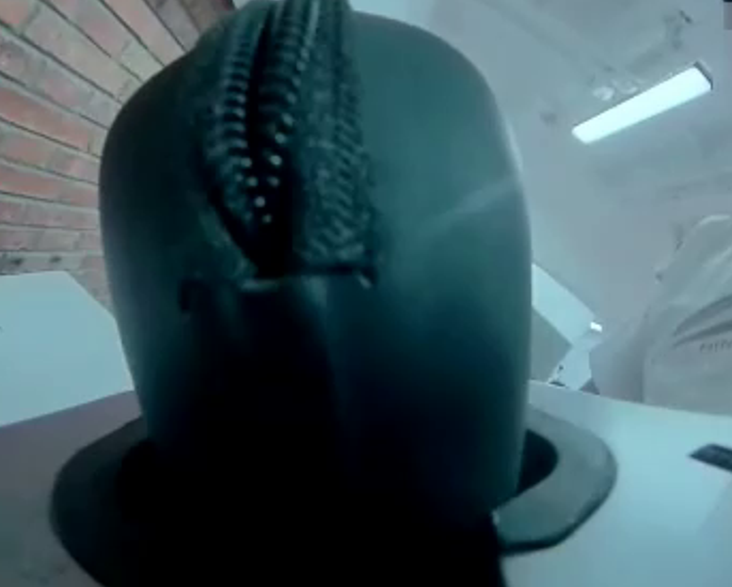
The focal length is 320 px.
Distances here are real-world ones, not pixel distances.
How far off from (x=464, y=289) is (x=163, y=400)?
5.9cm

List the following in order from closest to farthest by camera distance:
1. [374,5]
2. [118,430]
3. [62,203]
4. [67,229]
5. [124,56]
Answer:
[118,430] < [124,56] < [62,203] < [67,229] < [374,5]

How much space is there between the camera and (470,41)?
203.0cm

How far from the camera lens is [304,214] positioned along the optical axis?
0.048 meters

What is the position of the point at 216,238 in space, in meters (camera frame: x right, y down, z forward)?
(-0.024, -0.008, 0.048)

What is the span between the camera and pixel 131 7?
1.019 ft

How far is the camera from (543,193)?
318.2cm

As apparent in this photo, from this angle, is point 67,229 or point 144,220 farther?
point 67,229

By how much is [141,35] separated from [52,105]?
0.679 ft

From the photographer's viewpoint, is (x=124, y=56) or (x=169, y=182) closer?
(x=169, y=182)

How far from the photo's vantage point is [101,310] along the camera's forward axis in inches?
21.26

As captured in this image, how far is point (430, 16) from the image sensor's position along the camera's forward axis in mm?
1798

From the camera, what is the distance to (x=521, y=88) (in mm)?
2259

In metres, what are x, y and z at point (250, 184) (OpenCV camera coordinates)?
(-0.018, -0.017, 0.047)

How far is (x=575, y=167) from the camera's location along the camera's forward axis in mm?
3116

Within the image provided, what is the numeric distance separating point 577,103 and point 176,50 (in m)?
2.720

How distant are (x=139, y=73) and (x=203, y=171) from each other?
68.6 centimetres

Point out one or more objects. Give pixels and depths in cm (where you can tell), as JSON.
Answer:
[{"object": "black zipper", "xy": [284, 129], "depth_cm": 4.6}, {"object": "small black egg-shaped glasses case", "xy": [327, 310]}]
